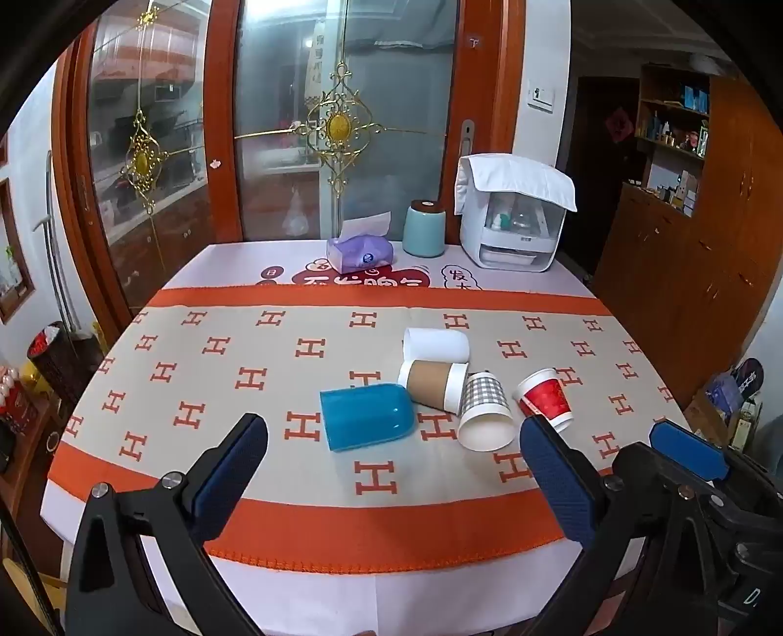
shallower of the blue plastic cup seen at (x=366, y=416) and the teal canister seen at (x=425, y=230)	blue plastic cup
closest to lens, the white appliance seen at (x=514, y=220) or the grey-checked paper cup seen at (x=485, y=411)	grey-checked paper cup
true width of the teal canister seen at (x=425, y=230) (millimeters)	105
sensor-to-purple tissue pack seen at (x=360, y=252) distance (millimeters)	658
closest between the white cup seen at (x=436, y=345) and the red paper cup seen at (x=546, y=399)	red paper cup
depth at the brown-sleeved paper cup seen at (x=433, y=384) (millimeters)	359
